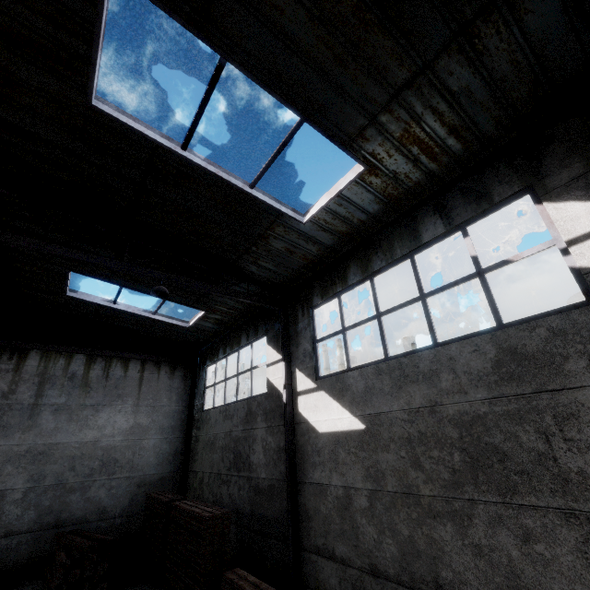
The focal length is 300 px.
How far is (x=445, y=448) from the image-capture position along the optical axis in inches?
190

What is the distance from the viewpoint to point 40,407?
36.5 ft

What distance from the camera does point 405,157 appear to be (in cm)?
545

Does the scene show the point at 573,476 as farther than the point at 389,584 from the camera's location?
No

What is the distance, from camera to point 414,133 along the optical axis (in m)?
5.06

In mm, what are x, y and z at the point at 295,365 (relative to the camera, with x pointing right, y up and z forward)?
(13, -2045, 8555)

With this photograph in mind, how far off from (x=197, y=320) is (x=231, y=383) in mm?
24503

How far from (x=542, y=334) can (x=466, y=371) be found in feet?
3.89

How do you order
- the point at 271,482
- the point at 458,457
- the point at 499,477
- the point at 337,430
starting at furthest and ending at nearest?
the point at 271,482 > the point at 337,430 > the point at 458,457 > the point at 499,477

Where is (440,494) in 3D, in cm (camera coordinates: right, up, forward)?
(233, -321, 474)

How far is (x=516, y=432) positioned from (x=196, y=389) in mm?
13315

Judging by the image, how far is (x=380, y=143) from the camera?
5234 millimetres

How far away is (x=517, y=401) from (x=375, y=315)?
9.87 ft

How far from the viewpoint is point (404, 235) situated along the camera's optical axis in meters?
6.46

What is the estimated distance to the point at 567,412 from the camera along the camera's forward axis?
3.77 metres

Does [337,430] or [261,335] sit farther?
[261,335]

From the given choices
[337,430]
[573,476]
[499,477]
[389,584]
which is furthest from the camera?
[337,430]

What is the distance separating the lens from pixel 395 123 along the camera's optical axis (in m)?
4.93

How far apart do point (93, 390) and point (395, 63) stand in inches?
577

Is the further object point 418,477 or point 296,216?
point 296,216

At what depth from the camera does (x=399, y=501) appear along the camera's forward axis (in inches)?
206

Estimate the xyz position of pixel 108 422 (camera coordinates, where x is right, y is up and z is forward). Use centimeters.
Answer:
(-770, -527, 1217)

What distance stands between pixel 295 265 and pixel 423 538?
644 cm
